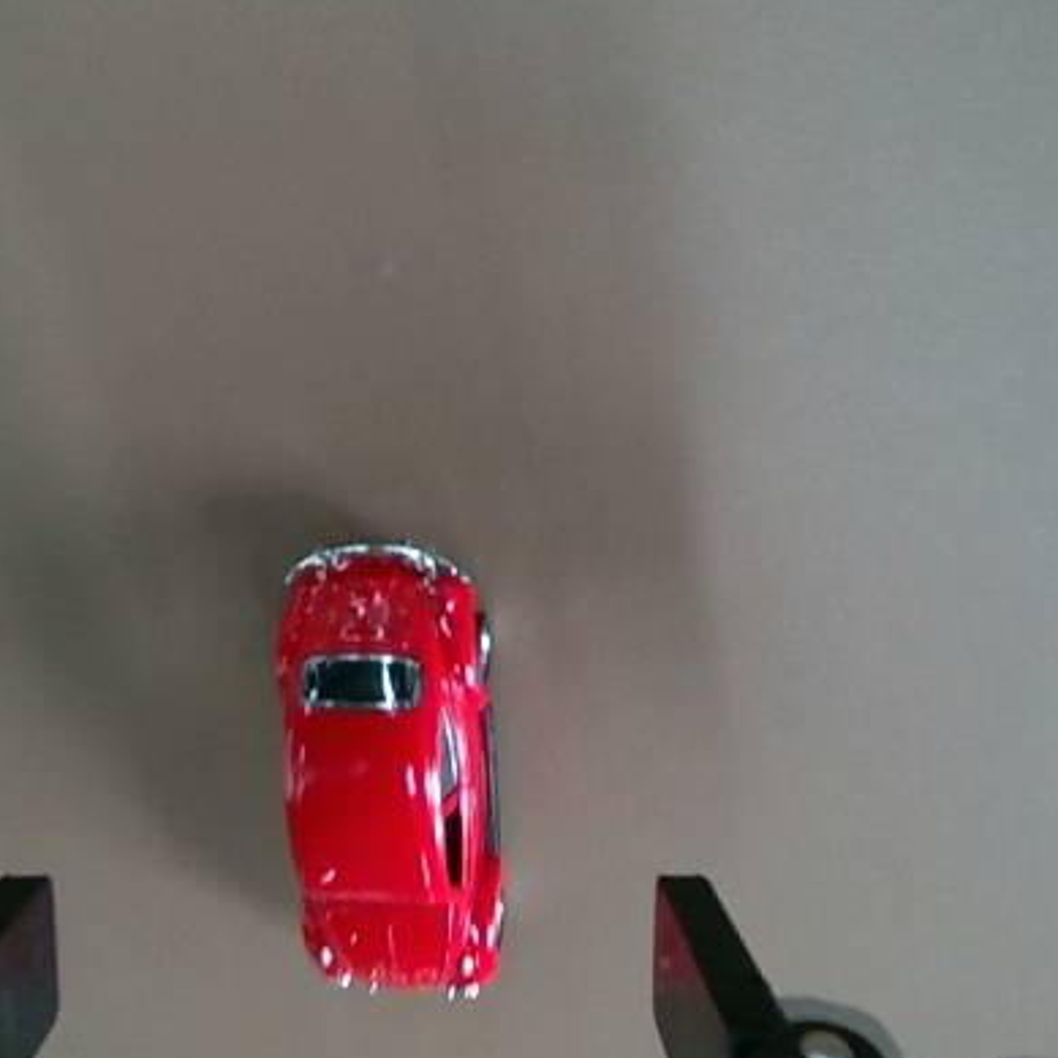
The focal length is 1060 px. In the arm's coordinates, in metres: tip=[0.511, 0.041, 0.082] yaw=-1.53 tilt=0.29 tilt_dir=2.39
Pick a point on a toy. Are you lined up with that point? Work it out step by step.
Toy: pixel (387, 637)
Where the gripper would land: (420, 746)
Error right in the image ≈ -0.007 m
Error up in the image ≈ 0.020 m
Image right, in the arm's axes = (cos(yaw), sin(yaw)) = (cos(-1.53), sin(-1.53)) = (0.041, -0.999)
Image up, in the arm's axes = (-sin(yaw), cos(yaw)) = (0.999, 0.041)
Move = error right * image right + error up * image up = -0.007 * (0.041, -0.999) + 0.020 * (0.999, 0.041) = (0.020, 0.008) m
Goal = tip + move = (0.511, 0.041) + (0.020, 0.008) = (0.531, 0.049) m
Length of the move = sqrt(0.020^2 + 0.008^2) = 0.022 m
Lined up (within 0.02 m)? 0.022 >= 0.02, so no
